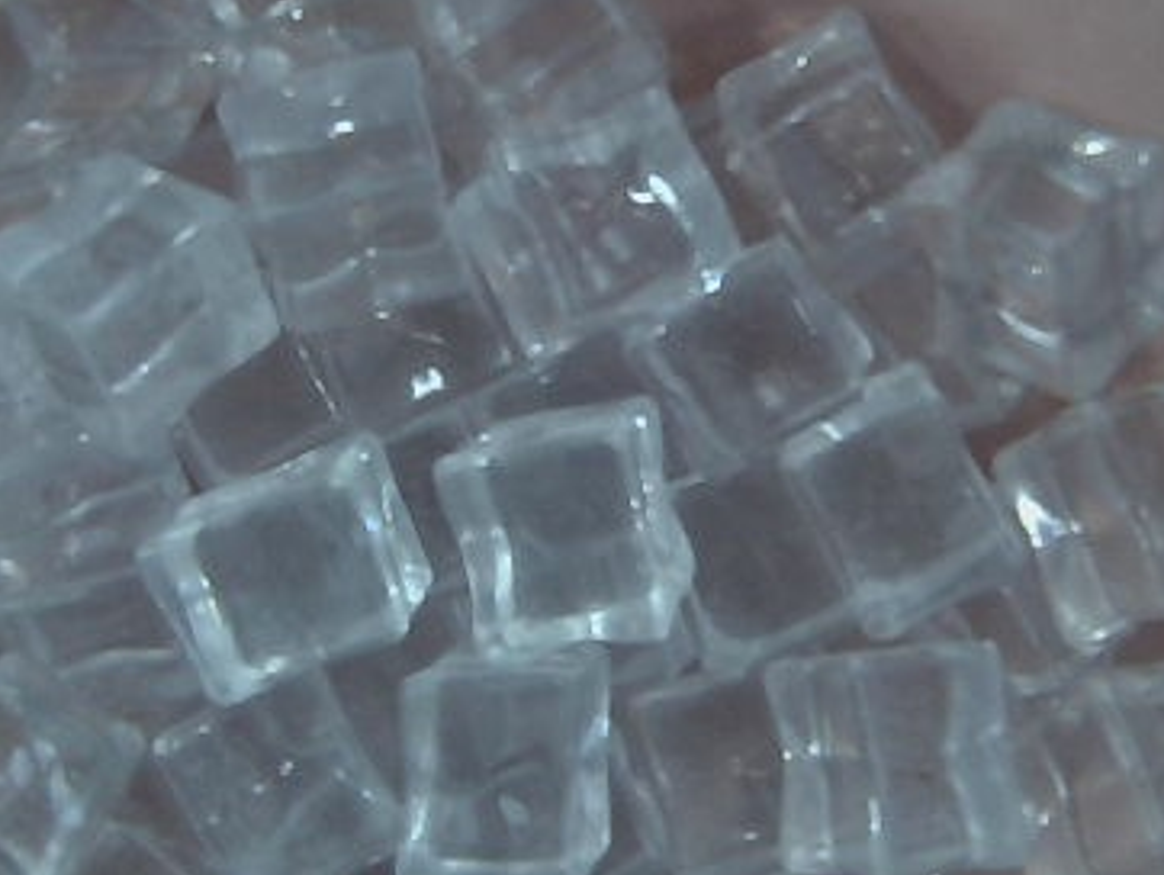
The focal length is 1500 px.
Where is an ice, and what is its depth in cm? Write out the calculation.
Location: (506, 738)
Edges: (406, 773), (606, 773)
Size in the image = 606 − 406 = 200 px
Physical size ≈ 2.2 cm
Distance from the camera = focal length × physical size ÷ size in the image = 1500 × 2.2 ÷ 200 = 16.5 cm
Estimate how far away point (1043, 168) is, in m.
0.165
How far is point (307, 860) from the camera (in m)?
0.165
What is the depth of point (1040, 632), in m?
0.171
